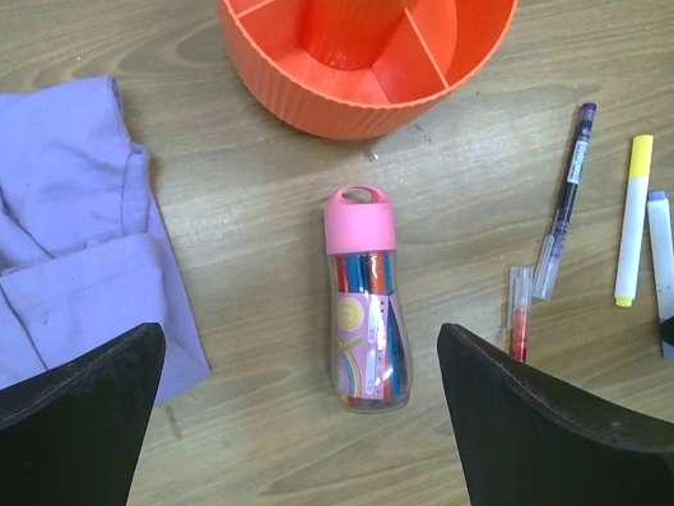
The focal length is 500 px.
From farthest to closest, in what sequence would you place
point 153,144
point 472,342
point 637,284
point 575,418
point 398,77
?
point 637,284 > point 153,144 > point 398,77 > point 472,342 > point 575,418

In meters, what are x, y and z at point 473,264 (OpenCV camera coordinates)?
(0.093, 0.008, 0.346)

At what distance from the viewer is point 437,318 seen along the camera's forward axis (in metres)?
0.340

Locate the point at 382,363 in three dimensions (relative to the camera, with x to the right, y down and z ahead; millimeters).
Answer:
(26, 64, 286)

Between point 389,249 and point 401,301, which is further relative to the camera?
point 401,301

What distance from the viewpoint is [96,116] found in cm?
26.6

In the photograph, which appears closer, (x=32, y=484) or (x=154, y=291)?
(x=32, y=484)

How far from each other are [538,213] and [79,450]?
330 mm

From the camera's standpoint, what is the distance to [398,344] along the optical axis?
0.291 m

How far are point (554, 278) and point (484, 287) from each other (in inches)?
1.94

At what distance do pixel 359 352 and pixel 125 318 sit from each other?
0.130 m

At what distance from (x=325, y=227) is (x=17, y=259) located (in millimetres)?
171

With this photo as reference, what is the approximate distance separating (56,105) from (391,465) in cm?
30.1

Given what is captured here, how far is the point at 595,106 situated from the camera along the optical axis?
1.166 ft

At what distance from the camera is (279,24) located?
0.842ft

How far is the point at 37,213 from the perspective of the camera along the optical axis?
26.5 centimetres

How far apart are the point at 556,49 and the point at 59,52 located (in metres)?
0.329

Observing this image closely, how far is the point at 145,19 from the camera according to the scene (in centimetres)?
30.7

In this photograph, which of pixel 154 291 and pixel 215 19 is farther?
pixel 215 19

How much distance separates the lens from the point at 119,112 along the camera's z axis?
10.77 inches

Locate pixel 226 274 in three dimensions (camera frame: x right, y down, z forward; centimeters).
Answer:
(-7.0, 1.4, 31.4)

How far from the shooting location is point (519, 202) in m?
0.353

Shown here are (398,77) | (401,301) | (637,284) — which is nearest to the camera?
(398,77)
